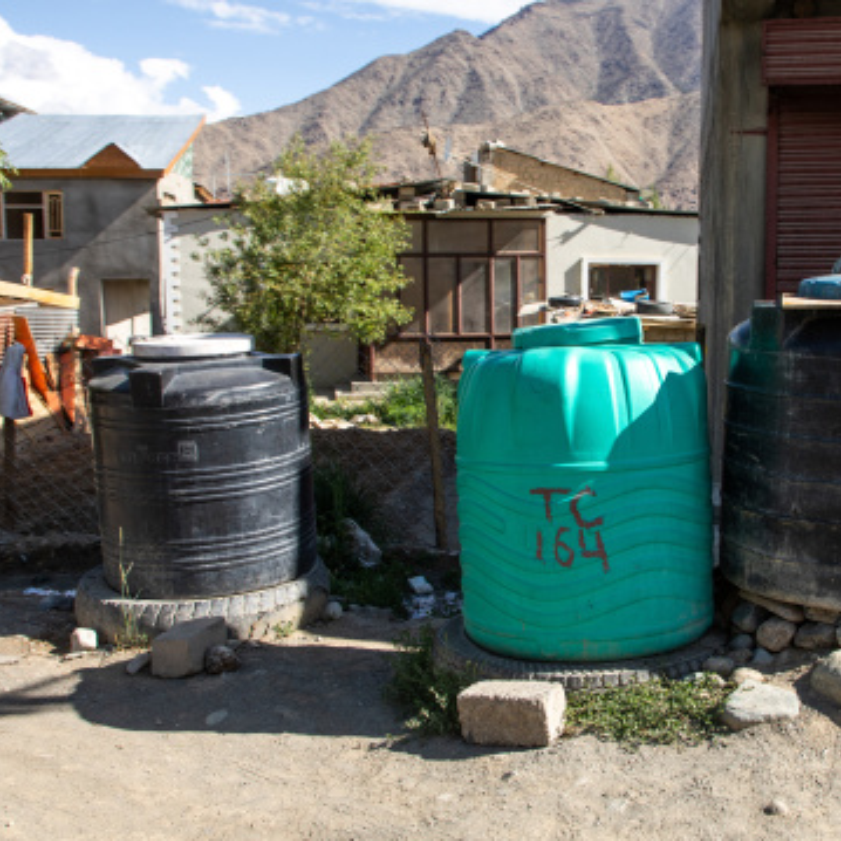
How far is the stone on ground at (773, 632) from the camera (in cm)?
419.5
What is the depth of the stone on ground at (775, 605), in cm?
418.6
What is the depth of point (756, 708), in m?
3.805
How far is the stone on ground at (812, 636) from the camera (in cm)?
411.7
